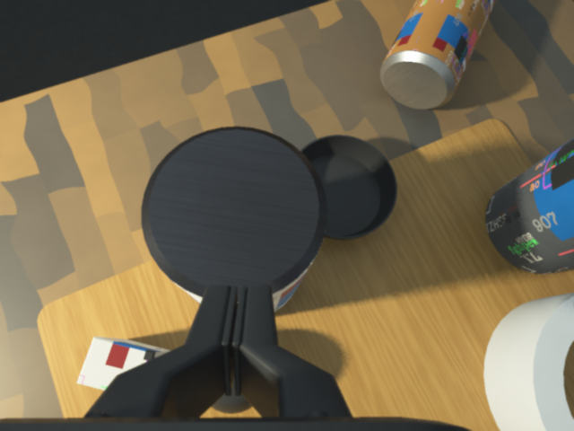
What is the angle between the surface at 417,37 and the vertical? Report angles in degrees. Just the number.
60
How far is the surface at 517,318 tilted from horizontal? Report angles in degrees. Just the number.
90
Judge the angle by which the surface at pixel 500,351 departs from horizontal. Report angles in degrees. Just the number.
90
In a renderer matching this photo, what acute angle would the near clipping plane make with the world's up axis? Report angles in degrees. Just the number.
72
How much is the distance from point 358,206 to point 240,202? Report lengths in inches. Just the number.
5.2
